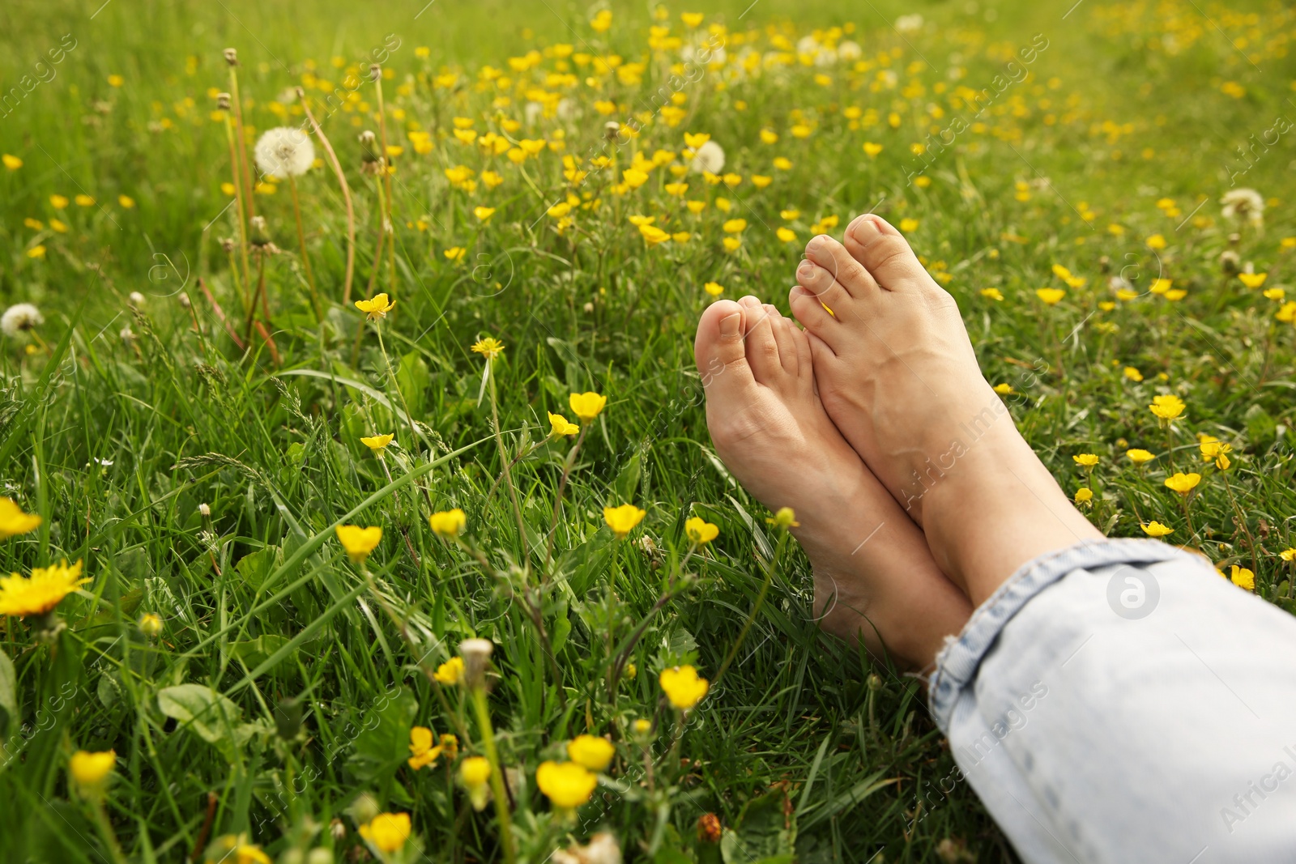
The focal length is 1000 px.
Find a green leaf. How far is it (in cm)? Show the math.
Position in the image: (201, 710)
Endpoints: (159, 692), (236, 725)
Size in the image = sqrt((236 - 159)^2 + (725 - 692)^2) = 84 px
Real size: about 4.2 cm
Depth = focal length * real size / size in the image = 1000 * 4.2 / 84 = 50.0 cm
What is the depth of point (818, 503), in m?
0.649
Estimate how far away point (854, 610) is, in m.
0.610
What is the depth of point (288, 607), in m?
0.596
